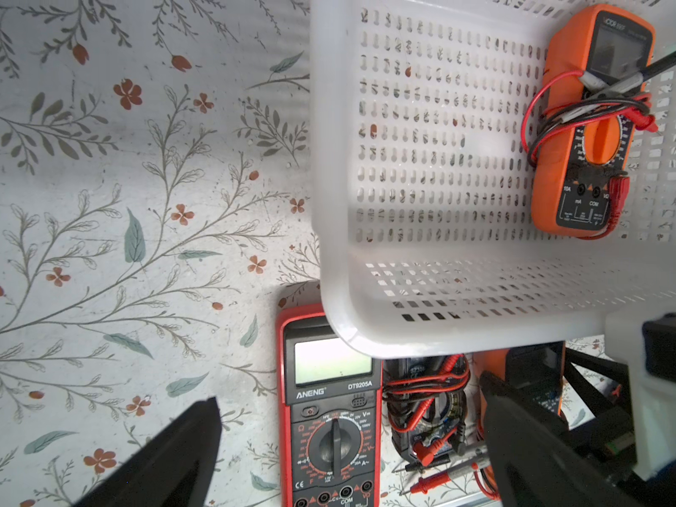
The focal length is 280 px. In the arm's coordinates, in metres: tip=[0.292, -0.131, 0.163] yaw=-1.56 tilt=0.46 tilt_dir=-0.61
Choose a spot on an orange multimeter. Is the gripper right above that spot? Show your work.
Orange multimeter: at (606, 39)
Going straight down, the gripper lands at: (301, 304)
Error right in the picture ≈ 0.250 m
Error up in the picture ≈ 0.200 m
Picture right, in the arm's axes = (cos(yaw), sin(yaw)) = (cos(-1.56), sin(-1.56)) = (0.011, -1.000)
Picture up, in the arm's axes = (-sin(yaw), cos(yaw)) = (1.000, 0.011)
Move = error right × picture right + error up × picture up = 0.250 × (0.011, -1.000) + 0.200 × (1.000, 0.011) = (0.203, -0.248) m
Target = tip + move = (0.292, -0.131) + (0.203, -0.248) = (0.495, -0.379) m
Length of the move = √(0.203² + (-0.248)²) = 0.320 m
Lined up (within 0.02 m)? 0.320 ≥ 0.02, so no
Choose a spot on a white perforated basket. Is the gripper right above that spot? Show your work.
White perforated basket: at (417, 76)
Going straight down, the gripper lands at: (301, 304)
Error right in the picture ≈ 0.104 m
Error up in the picture ≈ 0.176 m
Picture right, in the arm's axes = (cos(yaw), sin(yaw)) = (cos(-1.56), sin(-1.56)) = (0.011, -1.000)
Picture up, in the arm's axes = (-sin(yaw), cos(yaw)) = (1.000, 0.011)
Move = error right × picture right + error up × picture up = 0.104 × (0.011, -1.000) + 0.176 × (1.000, 0.011) = (0.177, -0.102) m
Target = tip + move = (0.292, -0.131) + (0.177, -0.102) = (0.469, -0.233) m
Length of the move = √(0.177² + (-0.102)²) = 0.204 m
Lined up (within 0.02 m)? 0.204 ≥ 0.02, so no
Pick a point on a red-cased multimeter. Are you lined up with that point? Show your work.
Red-cased multimeter: at (330, 379)
Going straight down, the gripper lands at: (301, 304)
Error right in the picture ≈ 0.020 m
Error up in the picture ≈ -0.056 m
Picture right, in the arm's axes = (cos(yaw), sin(yaw)) = (cos(-1.56), sin(-1.56)) = (0.011, -1.000)
Picture up, in the arm's axes = (-sin(yaw), cos(yaw)) = (1.000, 0.011)
Move = error right × picture right + error up × picture up = 0.020 × (0.011, -1.000) + (-0.056) × (1.000, 0.011) = (-0.056, -0.021) m
Target = tip + move = (0.292, -0.131) + (-0.056, -0.021) = (0.236, -0.152) m
Length of the move = √((-0.056)² + (-0.021)²) = 0.060 m
Lined up (within 0.02 m)? 0.060 ≥ 0.02, so no
